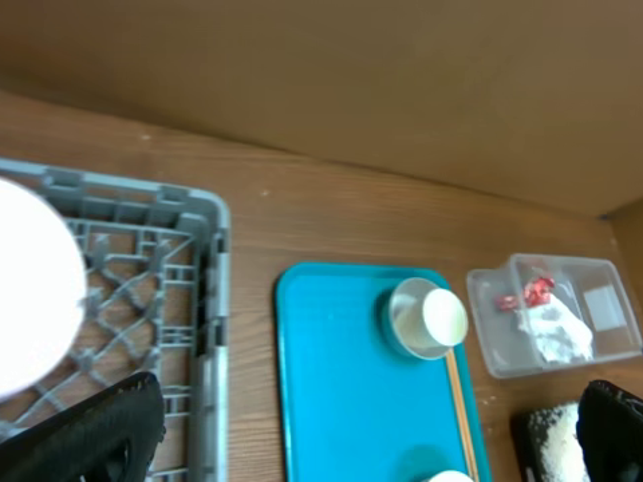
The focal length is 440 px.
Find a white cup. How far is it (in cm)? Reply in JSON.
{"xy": [432, 323], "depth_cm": 57.2}
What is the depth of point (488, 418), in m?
0.682
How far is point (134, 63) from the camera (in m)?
0.471
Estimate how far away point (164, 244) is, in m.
0.494
